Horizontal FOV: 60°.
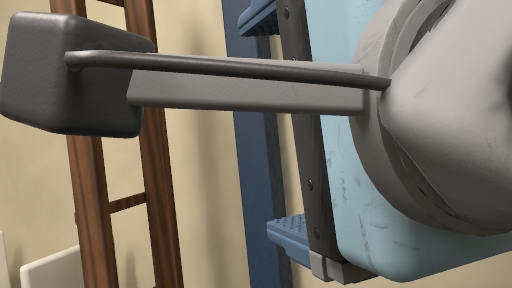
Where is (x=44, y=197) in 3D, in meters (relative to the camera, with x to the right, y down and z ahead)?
(-1.112, 0.281, 2.348)

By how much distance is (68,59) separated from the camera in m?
0.080

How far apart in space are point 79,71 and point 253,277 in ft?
5.557

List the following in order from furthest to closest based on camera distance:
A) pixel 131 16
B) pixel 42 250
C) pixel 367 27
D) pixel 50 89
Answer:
pixel 42 250 → pixel 131 16 → pixel 367 27 → pixel 50 89

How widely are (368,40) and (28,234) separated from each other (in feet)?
8.830

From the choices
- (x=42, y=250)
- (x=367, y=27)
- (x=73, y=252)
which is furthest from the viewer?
(x=42, y=250)

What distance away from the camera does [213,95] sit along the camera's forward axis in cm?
10.0

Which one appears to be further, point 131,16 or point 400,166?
point 131,16

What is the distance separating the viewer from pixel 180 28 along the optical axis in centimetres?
189.7

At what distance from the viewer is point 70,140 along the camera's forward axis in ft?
4.288

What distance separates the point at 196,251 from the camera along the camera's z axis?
1.968m

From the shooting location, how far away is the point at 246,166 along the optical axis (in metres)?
1.666

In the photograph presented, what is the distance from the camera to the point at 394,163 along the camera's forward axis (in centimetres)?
10.3

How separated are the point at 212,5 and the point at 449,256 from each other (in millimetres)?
1815

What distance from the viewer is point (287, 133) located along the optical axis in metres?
1.734

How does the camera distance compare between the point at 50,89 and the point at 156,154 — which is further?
the point at 156,154

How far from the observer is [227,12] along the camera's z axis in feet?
5.382

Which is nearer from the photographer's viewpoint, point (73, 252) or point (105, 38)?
point (105, 38)

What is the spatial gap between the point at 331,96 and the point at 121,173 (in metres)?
2.115

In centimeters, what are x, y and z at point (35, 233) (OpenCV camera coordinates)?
(-118.7, 48.2, 240.3)

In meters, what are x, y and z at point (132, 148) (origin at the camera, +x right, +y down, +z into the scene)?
(-0.572, 0.021, 2.067)

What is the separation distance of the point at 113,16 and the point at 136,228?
3.238ft

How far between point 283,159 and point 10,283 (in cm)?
184.1
